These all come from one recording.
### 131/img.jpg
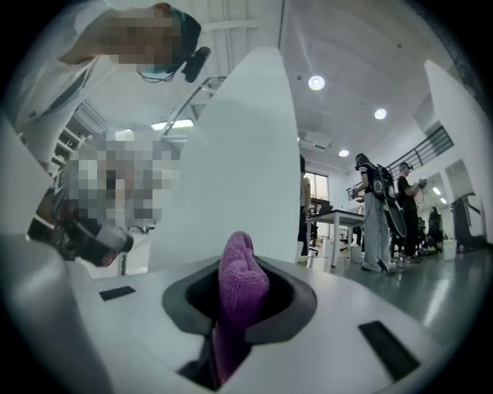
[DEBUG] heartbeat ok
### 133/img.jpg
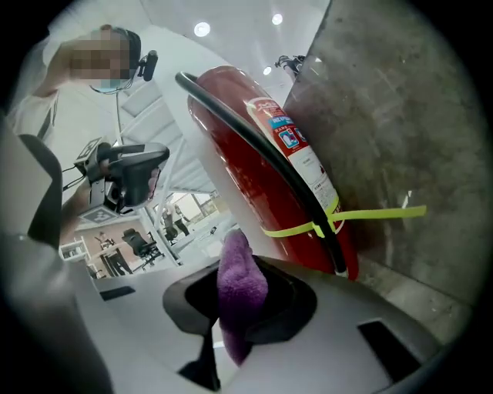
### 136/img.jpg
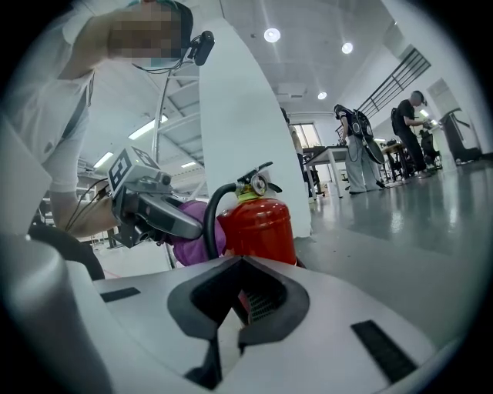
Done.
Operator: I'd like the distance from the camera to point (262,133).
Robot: 29.0 centimetres.
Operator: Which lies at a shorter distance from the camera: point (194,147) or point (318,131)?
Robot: Point (194,147).
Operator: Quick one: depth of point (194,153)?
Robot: 101.8 centimetres.
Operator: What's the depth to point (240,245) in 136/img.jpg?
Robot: 14.1 centimetres.
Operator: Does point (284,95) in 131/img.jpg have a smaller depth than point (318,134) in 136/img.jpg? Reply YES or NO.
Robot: YES.
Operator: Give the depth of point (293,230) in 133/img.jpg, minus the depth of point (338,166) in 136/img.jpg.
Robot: -424.1 centimetres.
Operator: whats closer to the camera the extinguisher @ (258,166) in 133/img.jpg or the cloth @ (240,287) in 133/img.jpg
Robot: The cloth.
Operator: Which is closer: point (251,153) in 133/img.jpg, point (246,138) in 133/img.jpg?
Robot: Point (246,138) in 133/img.jpg.
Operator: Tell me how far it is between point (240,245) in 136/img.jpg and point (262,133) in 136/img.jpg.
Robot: 28.2 centimetres.
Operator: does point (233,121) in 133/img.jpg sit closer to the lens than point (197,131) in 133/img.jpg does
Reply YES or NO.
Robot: YES.
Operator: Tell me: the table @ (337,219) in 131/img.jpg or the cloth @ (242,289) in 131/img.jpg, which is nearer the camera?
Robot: The cloth.
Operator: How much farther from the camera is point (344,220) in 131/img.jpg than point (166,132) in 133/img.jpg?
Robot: 72.0 centimetres.
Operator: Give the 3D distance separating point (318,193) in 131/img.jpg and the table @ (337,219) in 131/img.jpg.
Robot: 435.4 centimetres.
